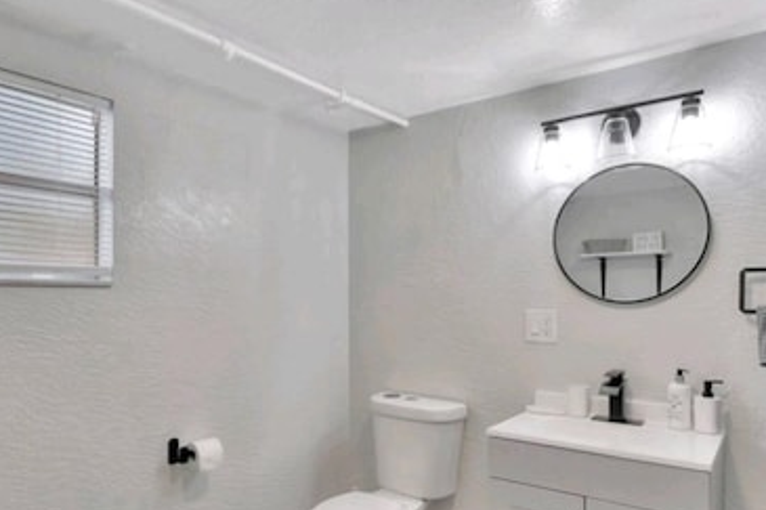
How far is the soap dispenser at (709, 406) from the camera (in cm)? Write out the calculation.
Opposite edges: (709, 378), (707, 434)
Physical size ≈ 18.2 cm
Apparent size = √((709 − 707)² + (434 − 378)²) = 56 px
Focal length ≈ 550 px
Distance from the camera = focal length × physical size / apparent size = 550 × 18.2 / 56 = 178.8 cm
